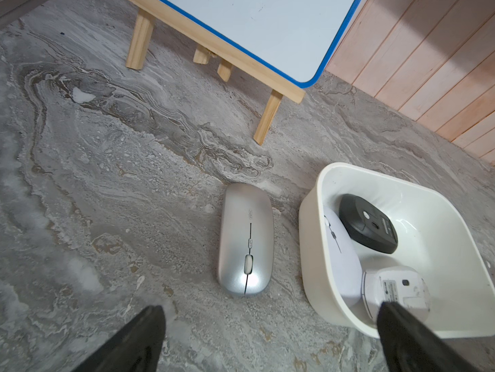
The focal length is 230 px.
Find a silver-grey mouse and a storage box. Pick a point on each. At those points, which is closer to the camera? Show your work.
Silver-grey mouse: at (246, 246), depth ≈ 21.7 cm
Storage box: at (438, 249), depth ≈ 32.5 cm
Comparison: 21.7 < 32.5
Closer: silver-grey mouse
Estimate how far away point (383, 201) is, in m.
0.322
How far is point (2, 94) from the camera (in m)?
0.214
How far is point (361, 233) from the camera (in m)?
0.271
